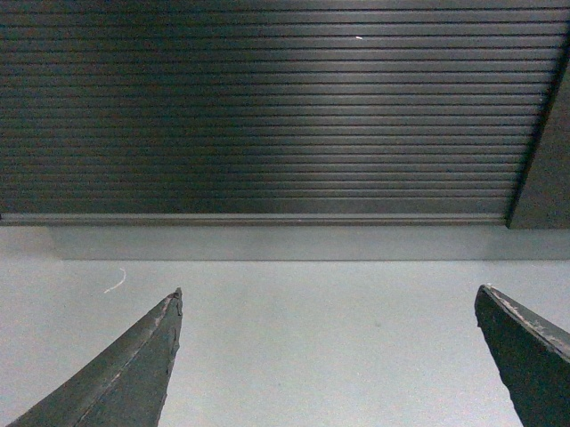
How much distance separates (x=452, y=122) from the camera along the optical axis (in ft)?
2.597

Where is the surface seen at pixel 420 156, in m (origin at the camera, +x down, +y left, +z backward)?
(-0.150, -0.300, -0.832)

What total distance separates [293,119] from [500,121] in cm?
45.8

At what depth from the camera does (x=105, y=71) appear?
744 millimetres

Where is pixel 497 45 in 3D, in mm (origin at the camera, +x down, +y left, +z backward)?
(-349, -410, -713)

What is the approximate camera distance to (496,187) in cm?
86.8

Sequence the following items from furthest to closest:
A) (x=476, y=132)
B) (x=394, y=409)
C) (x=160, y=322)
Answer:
(x=476, y=132)
(x=394, y=409)
(x=160, y=322)

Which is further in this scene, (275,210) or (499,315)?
(275,210)

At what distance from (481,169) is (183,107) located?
697 mm

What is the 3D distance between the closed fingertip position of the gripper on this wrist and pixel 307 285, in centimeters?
84.4

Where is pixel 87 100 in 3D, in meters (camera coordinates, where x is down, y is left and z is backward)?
(-0.260, 0.439, -0.768)

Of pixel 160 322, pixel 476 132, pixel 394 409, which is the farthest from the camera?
pixel 476 132

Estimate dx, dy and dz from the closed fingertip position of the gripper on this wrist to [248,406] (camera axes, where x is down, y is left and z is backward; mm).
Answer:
(323, 88, -563)

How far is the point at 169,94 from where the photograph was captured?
2.483 ft

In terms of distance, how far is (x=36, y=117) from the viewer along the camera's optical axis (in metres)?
0.780

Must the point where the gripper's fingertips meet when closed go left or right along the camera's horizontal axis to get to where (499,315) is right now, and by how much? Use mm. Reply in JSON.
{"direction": "right", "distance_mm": 41}

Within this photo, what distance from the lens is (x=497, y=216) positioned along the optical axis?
2.976 feet

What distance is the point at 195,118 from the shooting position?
0.776 metres

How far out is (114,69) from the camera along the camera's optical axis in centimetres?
74.2

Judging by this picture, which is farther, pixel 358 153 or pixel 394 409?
pixel 358 153

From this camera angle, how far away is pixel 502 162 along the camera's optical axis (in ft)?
2.741

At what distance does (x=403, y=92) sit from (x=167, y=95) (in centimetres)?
50.0

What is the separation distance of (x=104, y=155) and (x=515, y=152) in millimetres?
945

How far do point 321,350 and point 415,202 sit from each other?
42.7 centimetres

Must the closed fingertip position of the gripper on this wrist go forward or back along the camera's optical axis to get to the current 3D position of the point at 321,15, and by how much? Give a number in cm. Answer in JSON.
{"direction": "forward", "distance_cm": 58.4}

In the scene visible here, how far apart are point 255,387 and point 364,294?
35.6cm

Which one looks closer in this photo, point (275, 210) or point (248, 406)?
point (248, 406)
